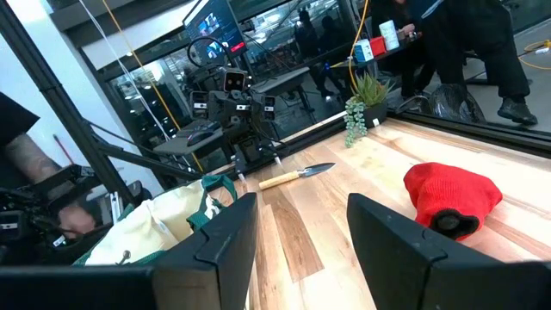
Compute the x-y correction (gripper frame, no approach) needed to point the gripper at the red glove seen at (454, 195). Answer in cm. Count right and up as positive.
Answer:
(16.4, -8.0)
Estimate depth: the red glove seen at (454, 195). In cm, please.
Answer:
28.1
